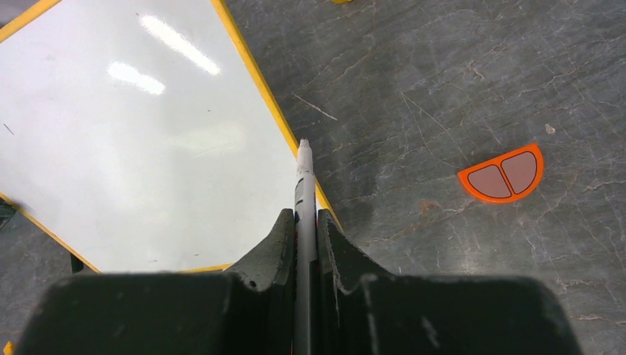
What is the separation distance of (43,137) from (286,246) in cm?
29.5

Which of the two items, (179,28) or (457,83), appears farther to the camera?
(457,83)

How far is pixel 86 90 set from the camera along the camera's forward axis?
9.57 inches

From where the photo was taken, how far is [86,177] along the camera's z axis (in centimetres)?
30.3

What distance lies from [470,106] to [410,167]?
3.17 inches

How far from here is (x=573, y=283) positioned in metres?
0.259

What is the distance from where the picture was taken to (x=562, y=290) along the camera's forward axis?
26.1cm

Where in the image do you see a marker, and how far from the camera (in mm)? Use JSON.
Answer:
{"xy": [304, 194], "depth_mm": 148}

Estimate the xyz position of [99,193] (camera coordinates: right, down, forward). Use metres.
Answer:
(-0.210, 0.014, 0.314)

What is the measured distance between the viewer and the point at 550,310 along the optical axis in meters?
0.033

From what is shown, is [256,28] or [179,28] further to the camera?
[256,28]

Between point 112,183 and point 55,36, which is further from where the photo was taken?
point 112,183

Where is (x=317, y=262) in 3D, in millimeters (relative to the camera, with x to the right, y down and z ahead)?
(2, 24, 91)

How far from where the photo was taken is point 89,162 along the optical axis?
28.9cm

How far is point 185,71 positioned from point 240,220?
0.148 meters

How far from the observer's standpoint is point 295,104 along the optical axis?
1.254 feet

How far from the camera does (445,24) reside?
1.068 ft

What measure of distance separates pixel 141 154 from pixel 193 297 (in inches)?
11.09
